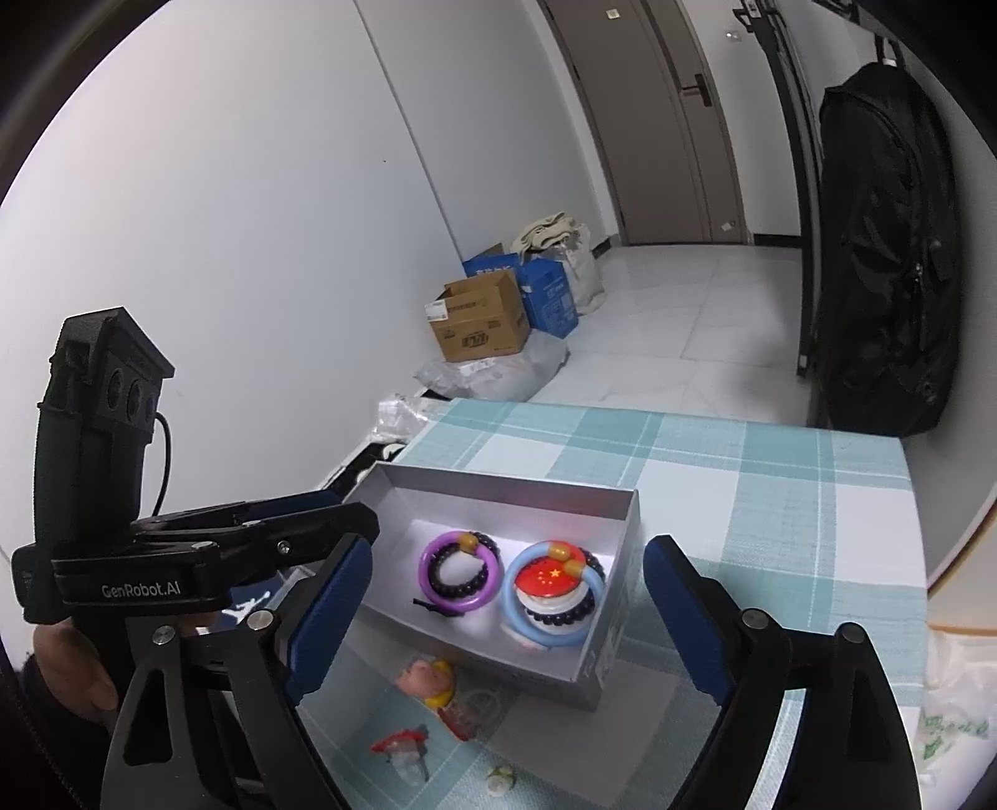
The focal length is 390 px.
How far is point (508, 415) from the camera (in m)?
0.374
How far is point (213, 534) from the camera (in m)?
0.095
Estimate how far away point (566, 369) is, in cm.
125.3
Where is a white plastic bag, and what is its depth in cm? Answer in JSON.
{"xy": [510, 378], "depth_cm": 110.0}
